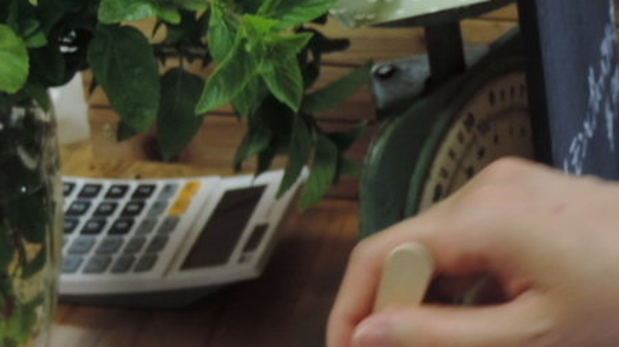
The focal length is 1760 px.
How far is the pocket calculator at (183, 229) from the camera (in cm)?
92.9
